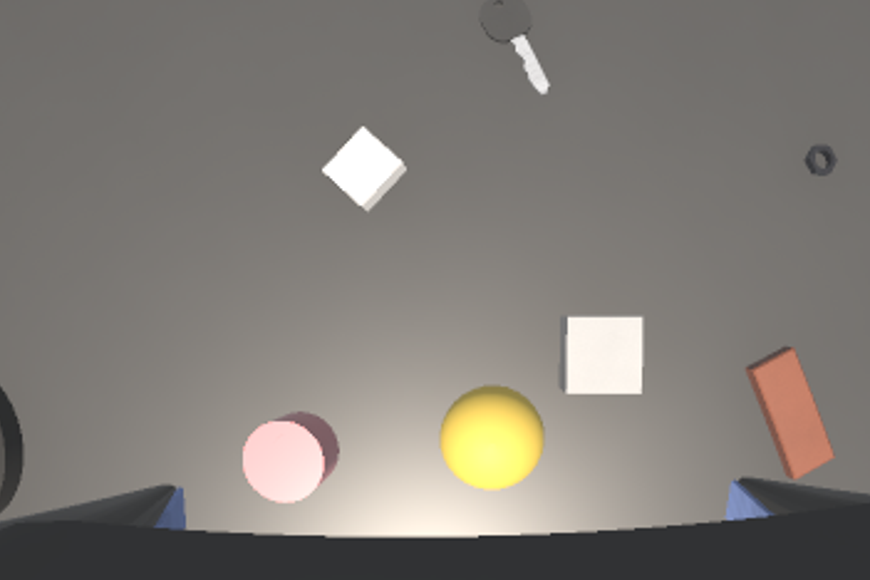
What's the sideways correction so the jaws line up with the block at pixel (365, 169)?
Looks like 19 millimeters to the left.
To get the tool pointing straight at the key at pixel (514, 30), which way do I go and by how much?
I'd say 48 millimeters to the right and 120 millimeters up.
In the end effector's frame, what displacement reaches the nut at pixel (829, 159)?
193 millimeters to the right, 65 millimeters up and 193 millimeters forward, gripper frame.
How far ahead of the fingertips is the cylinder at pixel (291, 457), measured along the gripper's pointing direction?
175 millimeters or so.
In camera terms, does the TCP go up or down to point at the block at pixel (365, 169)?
Up.
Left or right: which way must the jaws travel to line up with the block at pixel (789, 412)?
Right, as far as I can tell.
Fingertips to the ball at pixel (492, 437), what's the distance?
Approximately 164 millimeters.
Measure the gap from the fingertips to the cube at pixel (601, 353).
Estimated at 183 millimeters.
